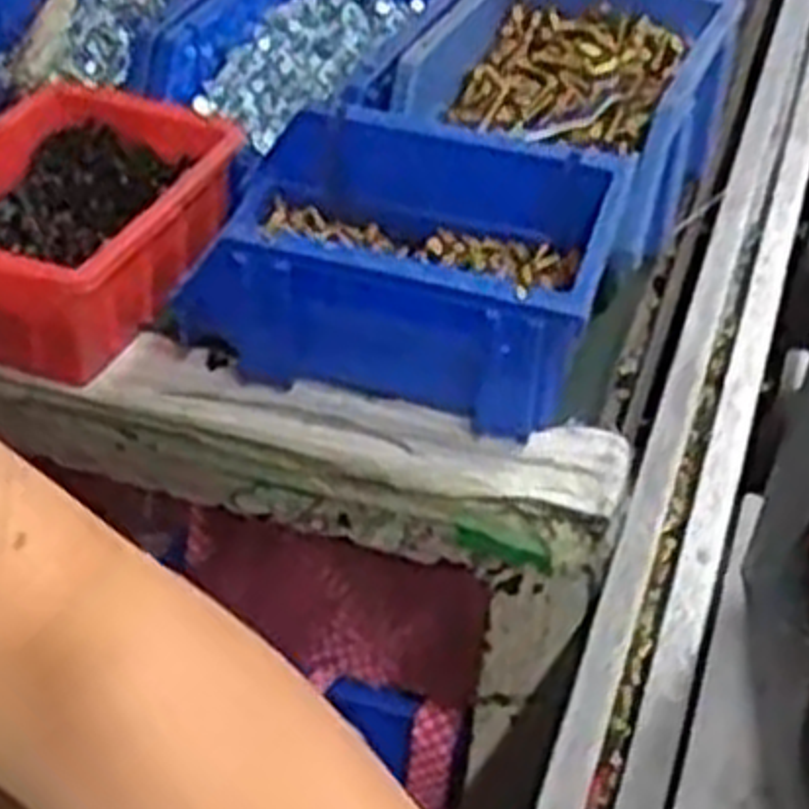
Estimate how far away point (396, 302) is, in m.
0.548
